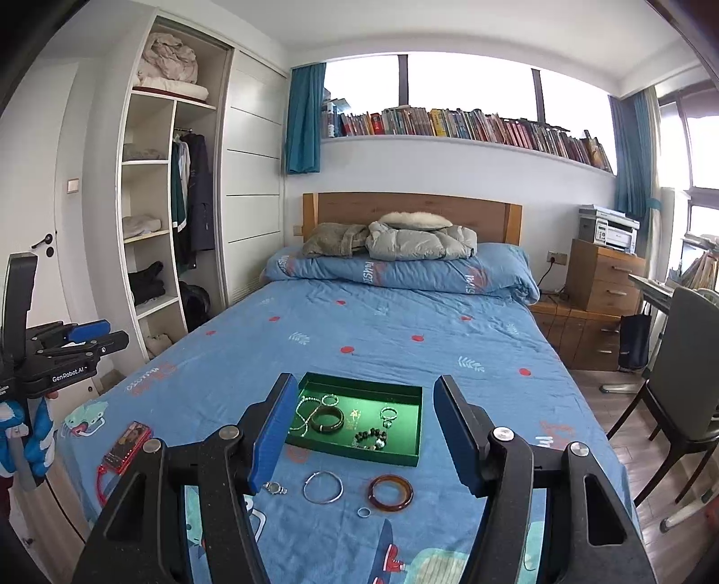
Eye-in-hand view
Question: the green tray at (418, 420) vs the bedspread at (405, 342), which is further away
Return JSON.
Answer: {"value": "bedspread"}

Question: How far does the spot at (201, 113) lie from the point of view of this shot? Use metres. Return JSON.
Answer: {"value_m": 1.168}

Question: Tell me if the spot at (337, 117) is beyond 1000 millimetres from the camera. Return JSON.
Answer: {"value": true}

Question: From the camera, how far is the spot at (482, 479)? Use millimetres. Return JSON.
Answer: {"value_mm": 62}

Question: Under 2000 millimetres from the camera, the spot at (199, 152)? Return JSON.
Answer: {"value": true}

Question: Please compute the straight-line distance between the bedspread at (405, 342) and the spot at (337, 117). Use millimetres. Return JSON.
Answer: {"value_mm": 1777}

